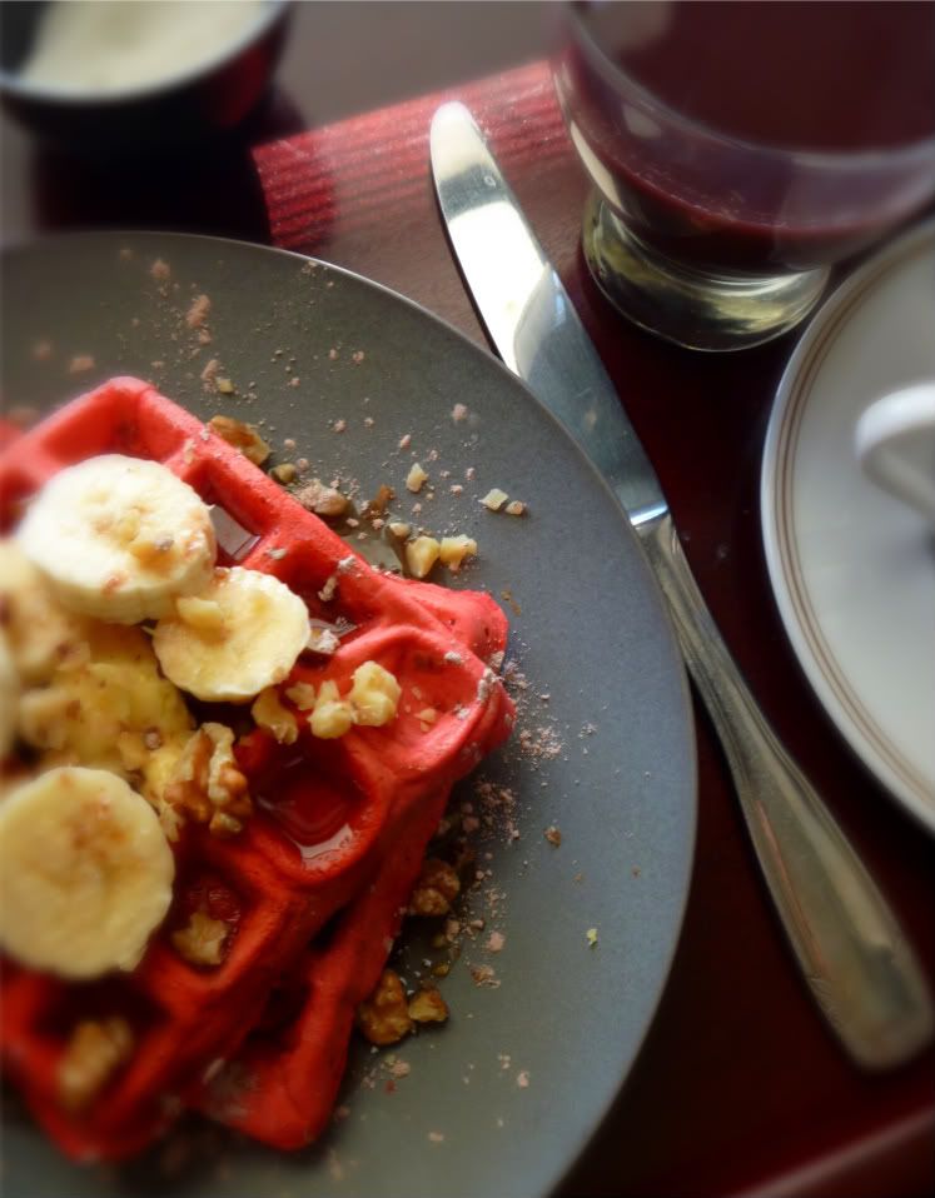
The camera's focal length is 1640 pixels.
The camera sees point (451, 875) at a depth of 0.318 m.
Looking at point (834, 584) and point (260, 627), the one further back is point (834, 584).
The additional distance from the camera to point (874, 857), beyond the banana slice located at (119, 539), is 0.076 m.
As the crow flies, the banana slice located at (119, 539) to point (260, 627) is 0.028 m.
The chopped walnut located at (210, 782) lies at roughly 0.275 m from the camera.
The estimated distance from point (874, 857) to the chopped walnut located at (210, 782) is 0.150 m.
